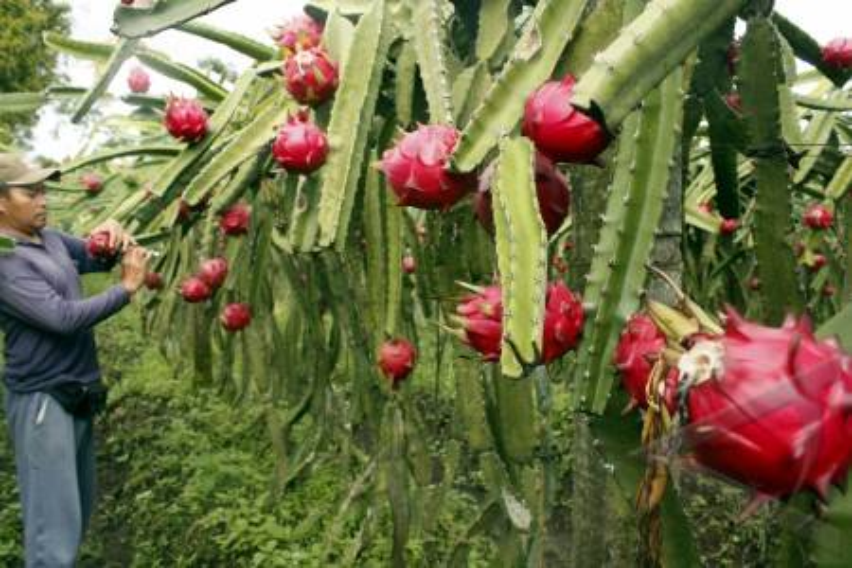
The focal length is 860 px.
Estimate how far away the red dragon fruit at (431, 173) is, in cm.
97.2
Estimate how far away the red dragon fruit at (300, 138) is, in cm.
137.7
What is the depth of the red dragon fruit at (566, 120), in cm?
82.9
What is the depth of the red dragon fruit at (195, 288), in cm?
281.6
